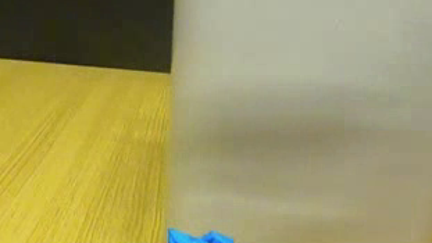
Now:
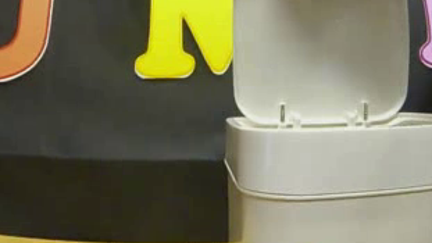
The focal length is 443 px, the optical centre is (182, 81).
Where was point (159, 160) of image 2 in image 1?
out of view
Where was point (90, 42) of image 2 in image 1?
out of view
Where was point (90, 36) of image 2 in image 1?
out of view
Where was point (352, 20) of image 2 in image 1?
out of view
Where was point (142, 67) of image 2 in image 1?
out of view
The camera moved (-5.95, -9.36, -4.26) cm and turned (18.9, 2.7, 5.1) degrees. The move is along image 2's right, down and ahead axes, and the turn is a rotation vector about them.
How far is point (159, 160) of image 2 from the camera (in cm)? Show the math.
Same point in image 1: out of view, so can't triangulate
Estimated depth ≈ 76.6 cm
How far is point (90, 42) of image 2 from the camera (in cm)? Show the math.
Same point in image 1: out of view, so can't triangulate
Estimated depth ≈ 79.9 cm
